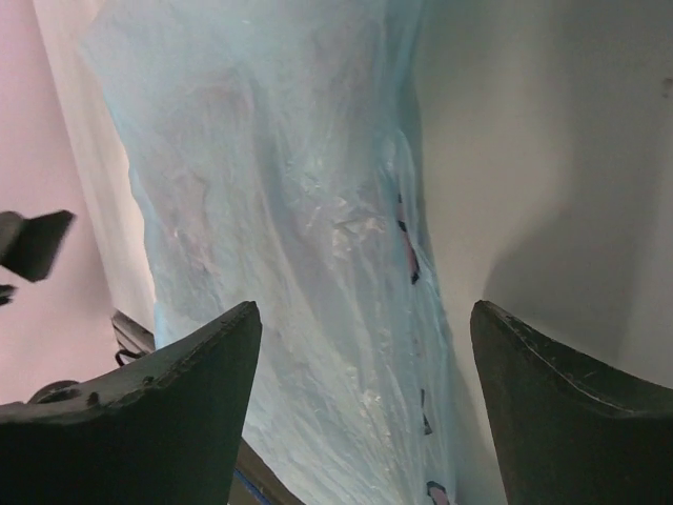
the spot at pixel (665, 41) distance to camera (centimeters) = 10
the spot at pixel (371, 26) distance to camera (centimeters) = 17
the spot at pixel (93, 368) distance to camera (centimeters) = 84
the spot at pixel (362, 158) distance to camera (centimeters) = 19
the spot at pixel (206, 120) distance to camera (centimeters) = 30
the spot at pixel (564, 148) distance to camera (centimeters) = 12
